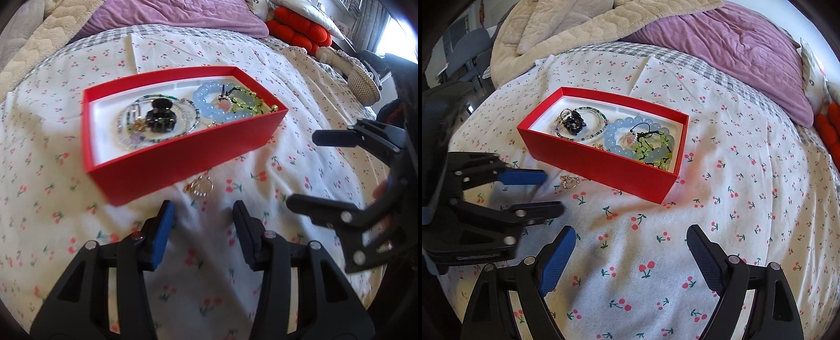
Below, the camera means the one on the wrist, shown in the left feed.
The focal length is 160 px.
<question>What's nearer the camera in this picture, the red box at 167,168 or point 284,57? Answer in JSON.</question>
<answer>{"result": "red box at 167,168"}</answer>
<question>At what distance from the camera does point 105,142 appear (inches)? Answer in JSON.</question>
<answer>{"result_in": 4}</answer>
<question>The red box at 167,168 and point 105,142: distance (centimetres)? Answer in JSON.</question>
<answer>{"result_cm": 5}</answer>
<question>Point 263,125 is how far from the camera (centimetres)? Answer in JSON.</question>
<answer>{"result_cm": 14}</answer>
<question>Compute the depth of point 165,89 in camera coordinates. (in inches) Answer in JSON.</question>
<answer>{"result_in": 6}</answer>
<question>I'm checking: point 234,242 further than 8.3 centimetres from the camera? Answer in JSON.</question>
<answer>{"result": true}</answer>
